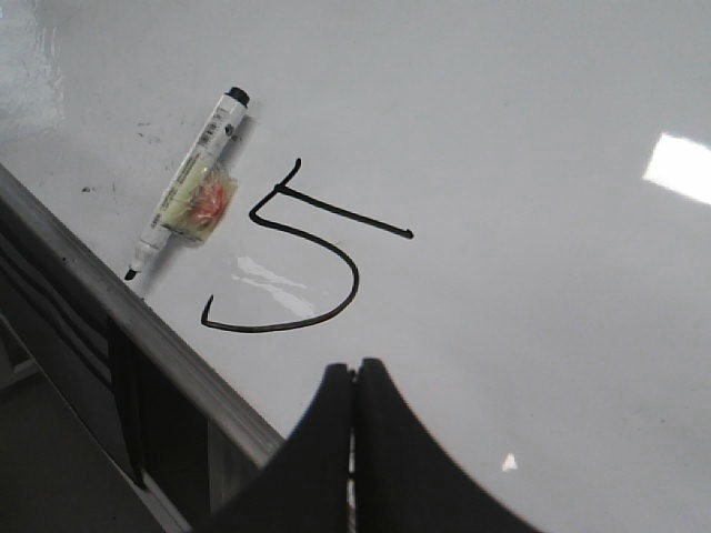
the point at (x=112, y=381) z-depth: 21.7 inches
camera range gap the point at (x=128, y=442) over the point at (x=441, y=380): 14.1 inches
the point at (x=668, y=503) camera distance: 8.5 inches
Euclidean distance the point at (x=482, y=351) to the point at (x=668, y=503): 3.6 inches
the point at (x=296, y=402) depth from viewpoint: 11.4 inches
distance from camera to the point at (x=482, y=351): 10.2 inches
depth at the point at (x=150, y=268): 13.8 inches
